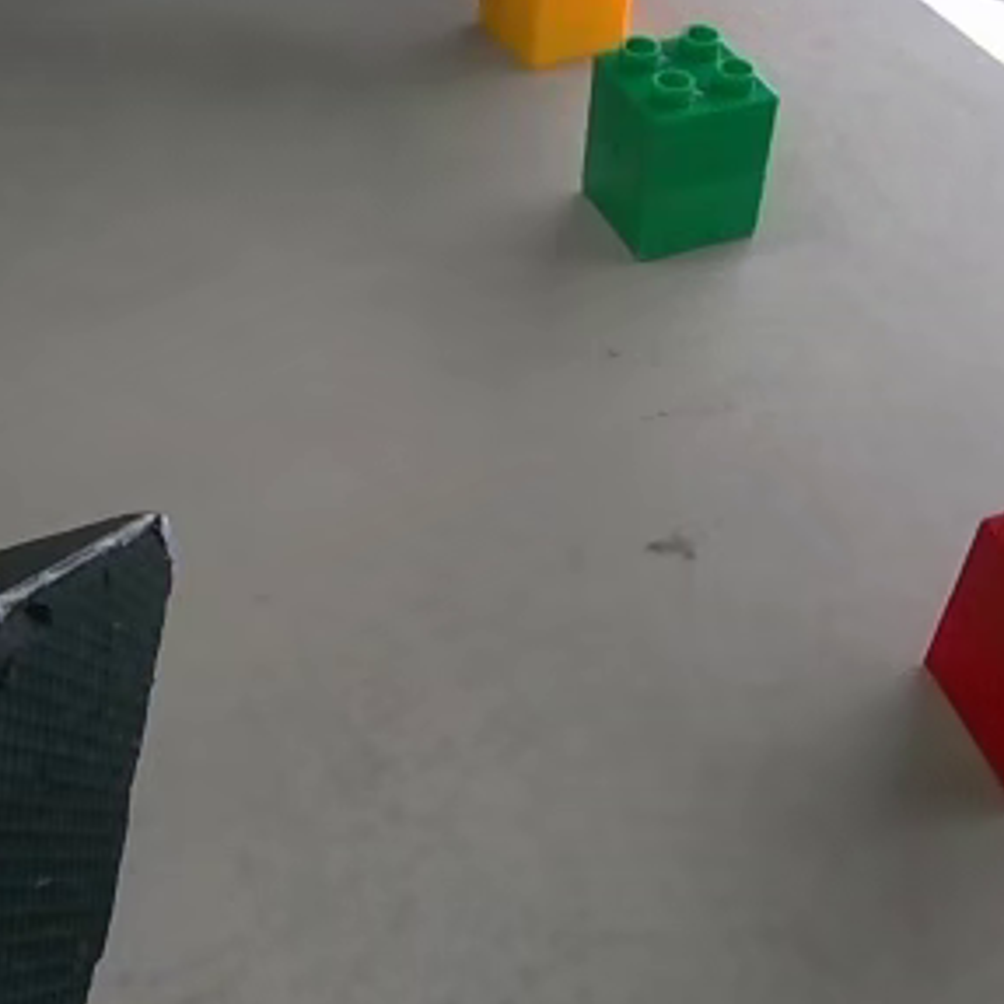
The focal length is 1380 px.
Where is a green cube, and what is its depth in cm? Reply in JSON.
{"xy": [676, 110], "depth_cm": 28.6}
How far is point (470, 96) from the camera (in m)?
0.350
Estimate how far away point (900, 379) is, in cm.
28.4
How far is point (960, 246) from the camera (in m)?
0.319
